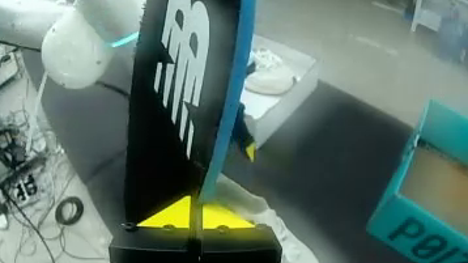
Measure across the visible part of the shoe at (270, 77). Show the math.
True span ≈ 11.2 cm
Edge pixels: (267, 94), (275, 55)
Span in the image = √((275 - 267)² + (94 - 55)²) = 40 px
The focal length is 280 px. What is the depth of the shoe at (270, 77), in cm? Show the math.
Depth = focal length · true span / span in the image = 280 · 11.2 / 40 = 78.4 cm
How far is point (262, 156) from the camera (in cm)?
63.2
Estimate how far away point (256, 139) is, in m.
0.63
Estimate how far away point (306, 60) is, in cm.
72.7
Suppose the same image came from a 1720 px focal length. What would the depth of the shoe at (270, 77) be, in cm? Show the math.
Depth = focal length · true span / span in the image = 1720 · 11.2 / 40 = 481.6 cm
